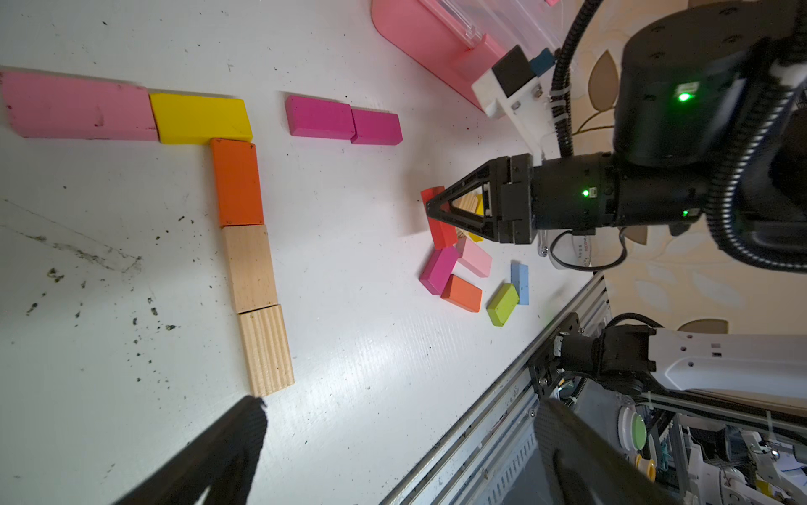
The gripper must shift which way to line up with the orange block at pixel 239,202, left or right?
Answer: left
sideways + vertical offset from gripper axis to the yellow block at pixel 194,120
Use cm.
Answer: left by 14.5 centimeters and up by 7.6 centimeters
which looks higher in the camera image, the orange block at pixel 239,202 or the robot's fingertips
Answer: the orange block at pixel 239,202
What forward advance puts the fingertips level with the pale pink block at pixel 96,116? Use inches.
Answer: about 4.8 inches
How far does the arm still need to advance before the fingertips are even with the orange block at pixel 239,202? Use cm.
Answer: about 14.0 centimeters
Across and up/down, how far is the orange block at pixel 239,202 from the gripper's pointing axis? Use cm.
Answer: left by 12.0 centimeters and up by 2.4 centimeters
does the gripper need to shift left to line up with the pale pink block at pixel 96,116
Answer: yes
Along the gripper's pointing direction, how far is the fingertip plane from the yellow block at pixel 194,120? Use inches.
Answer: about 6.0 inches
